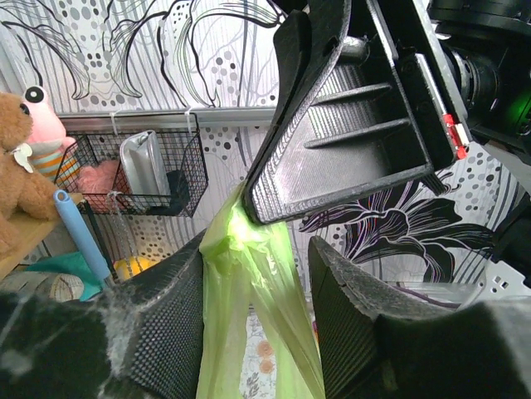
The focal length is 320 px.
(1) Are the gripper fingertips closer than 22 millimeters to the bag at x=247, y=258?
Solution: Nope.
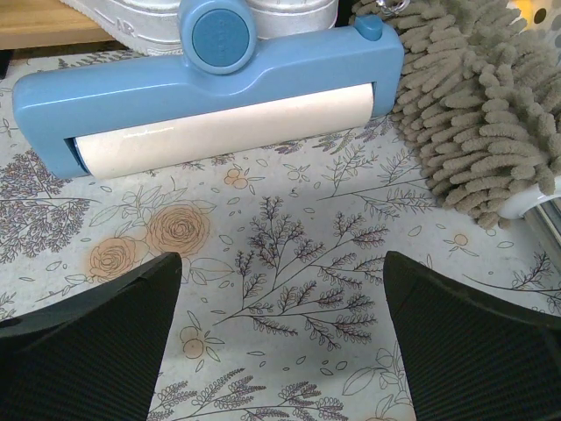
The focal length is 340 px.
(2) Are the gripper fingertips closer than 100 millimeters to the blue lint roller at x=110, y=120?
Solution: Nope.
